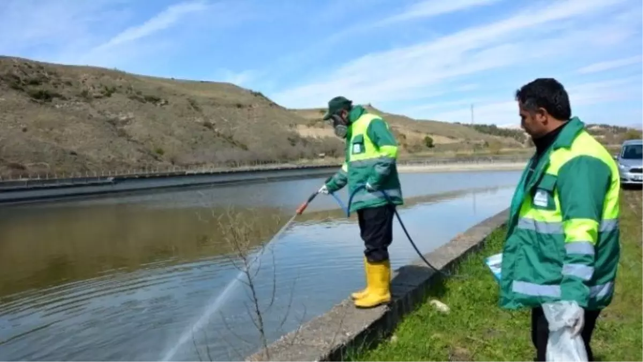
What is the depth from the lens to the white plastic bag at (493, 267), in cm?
354.7
